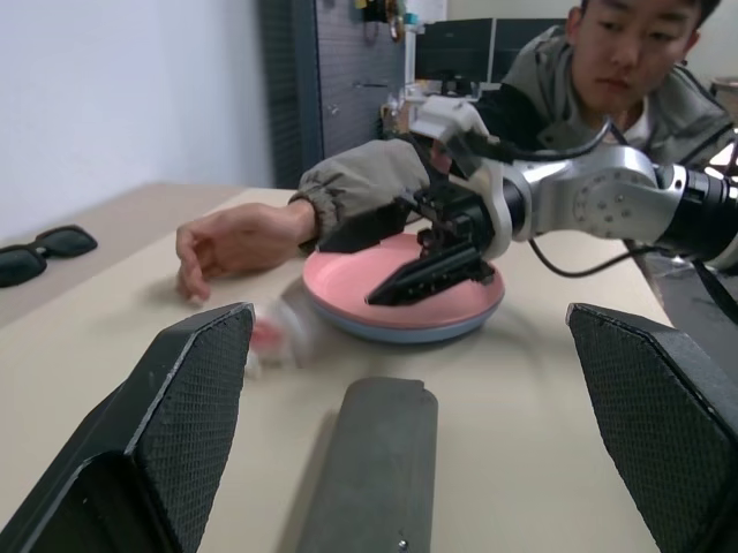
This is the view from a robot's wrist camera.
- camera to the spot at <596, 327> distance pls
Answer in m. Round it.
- That's 0.09m.
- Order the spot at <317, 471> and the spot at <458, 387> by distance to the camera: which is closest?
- The spot at <317, 471> is nearer.
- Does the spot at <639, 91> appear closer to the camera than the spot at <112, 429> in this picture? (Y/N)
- N.
